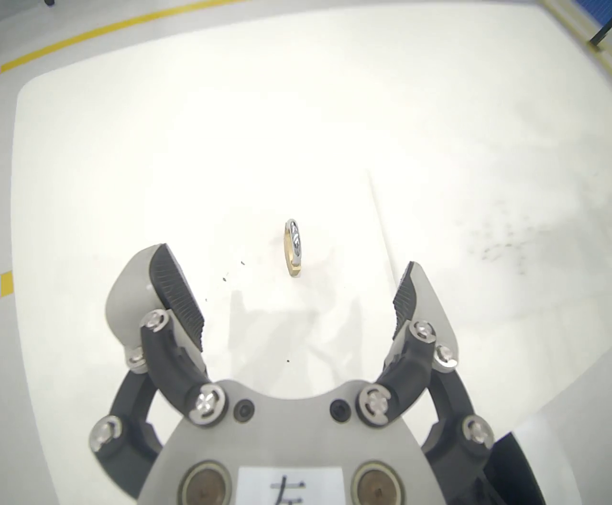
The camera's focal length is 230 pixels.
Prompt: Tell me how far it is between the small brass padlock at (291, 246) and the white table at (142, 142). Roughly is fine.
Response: 221 mm.

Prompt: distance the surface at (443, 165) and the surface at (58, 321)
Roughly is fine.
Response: 444 mm.

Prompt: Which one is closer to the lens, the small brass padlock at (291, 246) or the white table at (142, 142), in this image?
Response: The small brass padlock.

